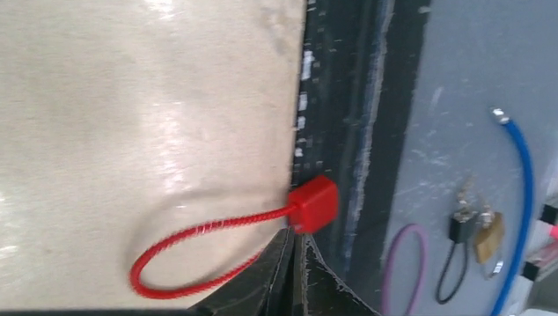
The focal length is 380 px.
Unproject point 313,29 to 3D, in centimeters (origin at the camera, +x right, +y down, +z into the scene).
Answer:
(2.2, -7.9, 23.6)

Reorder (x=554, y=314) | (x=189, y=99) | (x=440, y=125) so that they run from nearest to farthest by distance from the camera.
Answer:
1. (x=189, y=99)
2. (x=440, y=125)
3. (x=554, y=314)

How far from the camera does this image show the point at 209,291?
0.829 feet

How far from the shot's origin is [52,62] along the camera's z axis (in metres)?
0.172

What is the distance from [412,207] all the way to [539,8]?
251 mm

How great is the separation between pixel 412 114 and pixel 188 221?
196 millimetres

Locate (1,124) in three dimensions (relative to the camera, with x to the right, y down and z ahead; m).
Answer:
(-0.115, -0.014, 0.168)

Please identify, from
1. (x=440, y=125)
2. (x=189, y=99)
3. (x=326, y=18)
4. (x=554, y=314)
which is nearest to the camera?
(x=189, y=99)

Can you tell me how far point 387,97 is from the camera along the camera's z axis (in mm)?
285

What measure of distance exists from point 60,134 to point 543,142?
55.3 cm

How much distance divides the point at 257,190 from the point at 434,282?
0.289 metres

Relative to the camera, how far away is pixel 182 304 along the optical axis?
0.804ft

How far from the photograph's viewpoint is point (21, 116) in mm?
171

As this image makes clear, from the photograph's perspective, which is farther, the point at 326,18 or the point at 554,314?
the point at 554,314

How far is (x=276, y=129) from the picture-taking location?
0.246 metres

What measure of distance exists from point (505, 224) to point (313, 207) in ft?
1.253

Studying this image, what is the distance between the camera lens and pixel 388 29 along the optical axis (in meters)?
0.265

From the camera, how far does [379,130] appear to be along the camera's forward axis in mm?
291

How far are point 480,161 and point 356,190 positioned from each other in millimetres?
191

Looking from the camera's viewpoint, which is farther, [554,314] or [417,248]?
[554,314]

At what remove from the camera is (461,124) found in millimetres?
354

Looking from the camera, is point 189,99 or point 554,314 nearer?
point 189,99

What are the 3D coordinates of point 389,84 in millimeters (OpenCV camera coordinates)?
(84, -55, 282)
